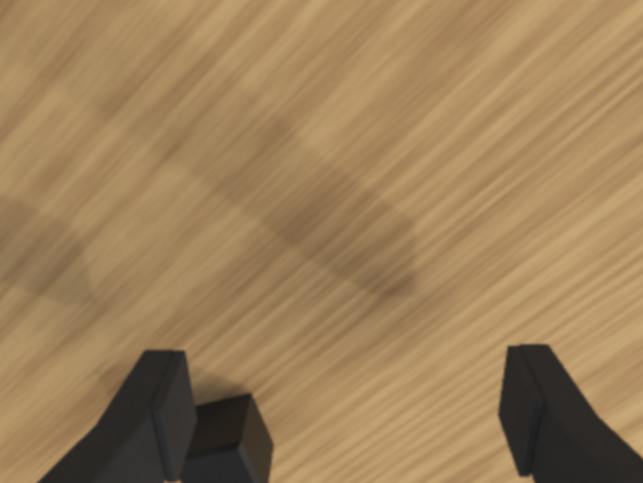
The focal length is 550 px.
the block near [227, 455] depth estimate - 138 mm
distance the spot at [144, 120] to the spot at [523, 35] - 84 mm
distance from camera to the spot at [383, 205] - 130 mm
d(the block near [227, 455], the spot at [127, 253]) - 55 mm
the spot at [523, 35] depth value - 112 mm
excess range of the spot at [346, 453] relative to the spot at [127, 253] - 27 mm
the spot at [563, 181] depth - 126 mm
